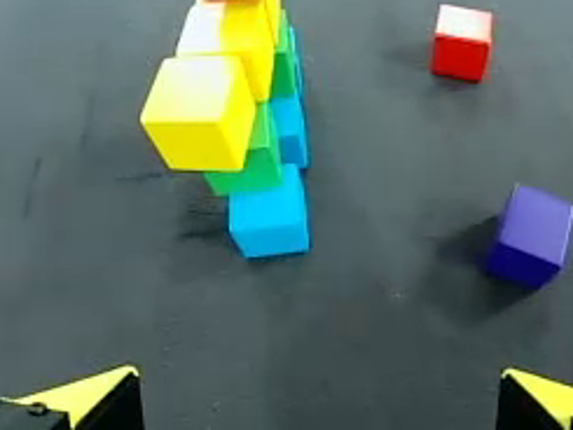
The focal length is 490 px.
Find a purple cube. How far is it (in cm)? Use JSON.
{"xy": [532, 246], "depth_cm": 18.6}
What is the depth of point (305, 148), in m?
0.242
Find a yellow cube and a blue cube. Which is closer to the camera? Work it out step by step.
Yellow cube: at (197, 106), depth ≈ 15.9 cm
Blue cube: at (265, 220), depth ≈ 20.3 cm
Comparison: 15.9 < 20.3
Answer: yellow cube
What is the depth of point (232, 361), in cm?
20.5
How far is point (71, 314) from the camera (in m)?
0.221
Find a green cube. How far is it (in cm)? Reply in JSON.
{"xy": [260, 174], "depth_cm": 19.9}
